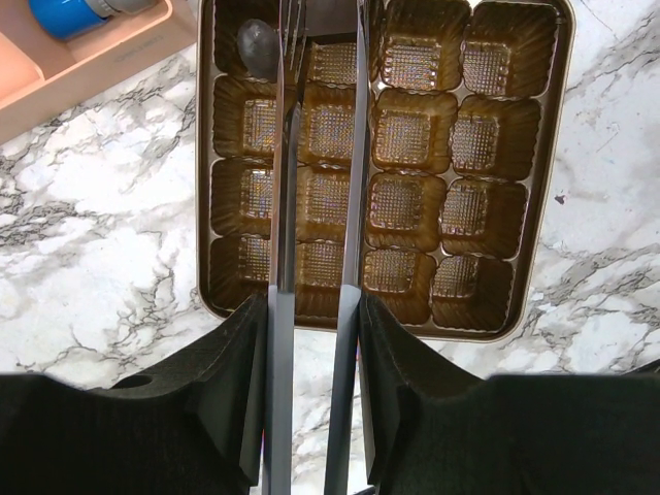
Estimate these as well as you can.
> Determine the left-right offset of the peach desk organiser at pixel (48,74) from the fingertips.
left: 15.3 cm
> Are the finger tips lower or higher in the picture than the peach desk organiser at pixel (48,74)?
lower
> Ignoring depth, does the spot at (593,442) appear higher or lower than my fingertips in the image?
lower
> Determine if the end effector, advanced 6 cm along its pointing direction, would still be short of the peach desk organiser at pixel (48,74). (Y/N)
Y
